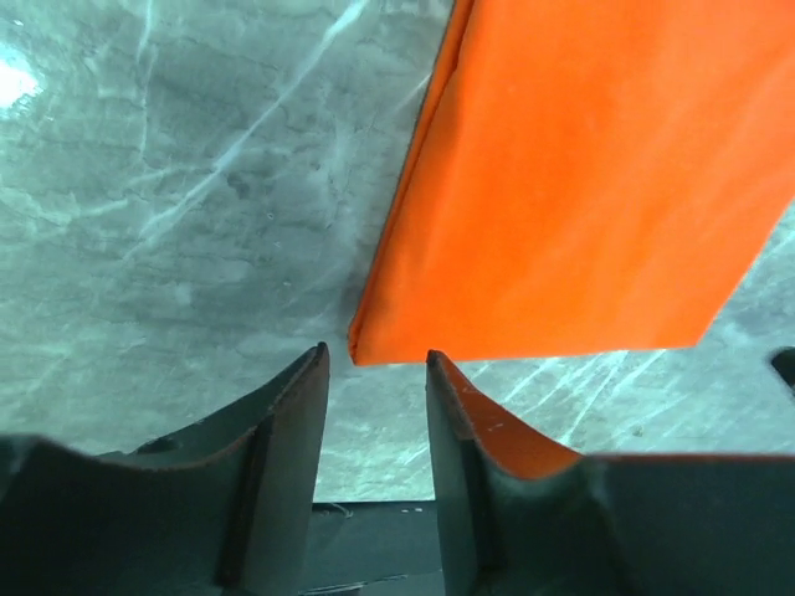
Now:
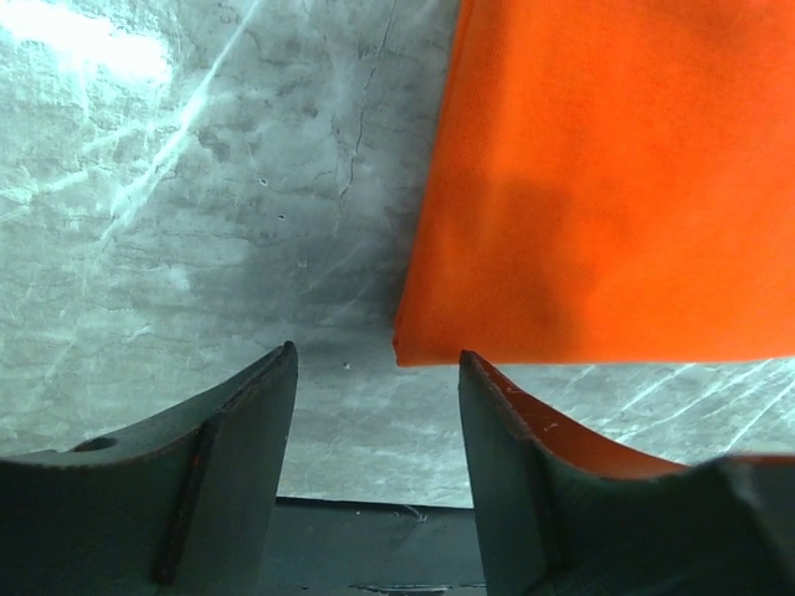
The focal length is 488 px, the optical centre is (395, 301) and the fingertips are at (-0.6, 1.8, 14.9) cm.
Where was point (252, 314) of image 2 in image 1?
[238, 326]
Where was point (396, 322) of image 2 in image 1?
[353, 331]
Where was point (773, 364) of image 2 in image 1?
[600, 359]
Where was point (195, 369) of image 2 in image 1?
[177, 378]
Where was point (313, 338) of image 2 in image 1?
[286, 346]
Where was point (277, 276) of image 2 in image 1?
[265, 292]
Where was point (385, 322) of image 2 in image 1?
[343, 332]
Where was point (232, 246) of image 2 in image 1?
[235, 267]
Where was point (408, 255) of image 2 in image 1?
[366, 277]
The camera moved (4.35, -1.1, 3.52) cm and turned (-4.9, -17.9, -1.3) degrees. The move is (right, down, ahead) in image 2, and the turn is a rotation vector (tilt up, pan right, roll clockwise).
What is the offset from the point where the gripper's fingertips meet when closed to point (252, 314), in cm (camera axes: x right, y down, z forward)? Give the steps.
In image 1: (238, 326)
Lens distortion: small
With the camera's turn undone = (238, 326) rotated by (4.9, 17.9, 1.3) degrees = (396, 282)
Disparity in x = 396 - 252 = 144 px
Pixels from centre = 396 - 395 = 1 px
Depth = (focal length * move right - pixels from centre * move ahead) / disparity = (488 * 4.35 - 1 * 3.52) / 144 = (2122.8 - 3.52) / 144 = 2119.28 / 144 = 14.7 cm
Right of the camera = (x - centre x) * depth / focal length = (252 - 395) * 14.7 / 488 = -4.3 cm
Down from the camera = (y - centre y) * depth / focal length = (314 - 301) * 14.7 / 488 = 0.4 cm
Offset = (right, down, depth) - fingertips = (-4.3, 0.4, 14.7) - (-0.6, 1.8, 14.9) = (-3.7, -1.4, -0.2) cm
Is that point where the fingertips would close? maybe
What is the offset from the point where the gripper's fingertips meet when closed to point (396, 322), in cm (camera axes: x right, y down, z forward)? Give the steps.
In image 1: (353, 331)
Lens distortion: small
With the camera's turn undone = (353, 331) rotated by (4.9, 17.9, 1.3) degrees = (507, 290)
Disparity in x = 507 - 396 = 111 px
Pixels from centre = 507 - 395 = 112 px
Depth = (focal length * move right - pixels from centre * move ahead) / disparity = (488 * 4.35 - 112 * 3.52) / 111 = (2122.8 - 394.24) / 111 = 1728.56 / 111 = 15.6 cm
Right of the camera = (x - centre x) * depth / focal length = (396 - 395) * 15.6 / 488 = 0.0 cm
Down from the camera = (y - centre y) * depth / focal length = (322 - 301) * 15.6 / 488 = 0.7 cm
Offset = (right, down, depth) - fingertips = (0.0, 0.7, 15.6) - (-0.6, 1.8, 14.9) = (0.6, -1.1, 0.7) cm
Is that point where the fingertips would close? maybe
